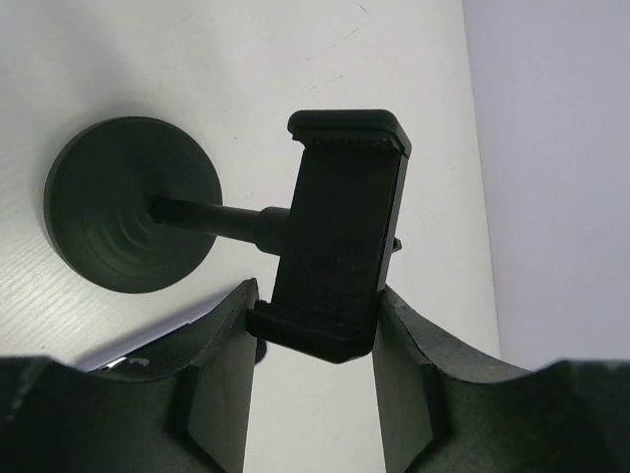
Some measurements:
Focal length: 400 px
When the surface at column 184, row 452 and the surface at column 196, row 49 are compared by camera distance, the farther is the surface at column 196, row 49.
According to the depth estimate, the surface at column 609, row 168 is 0.523 metres from the camera.
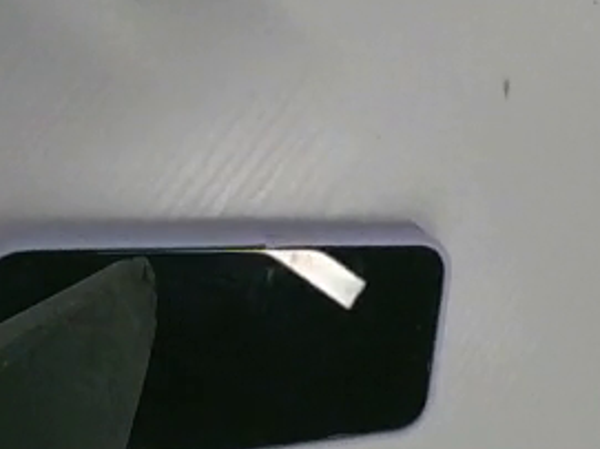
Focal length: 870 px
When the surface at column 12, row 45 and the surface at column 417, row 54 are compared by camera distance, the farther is the surface at column 417, row 54.
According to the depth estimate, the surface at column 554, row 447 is 0.352 metres from the camera.
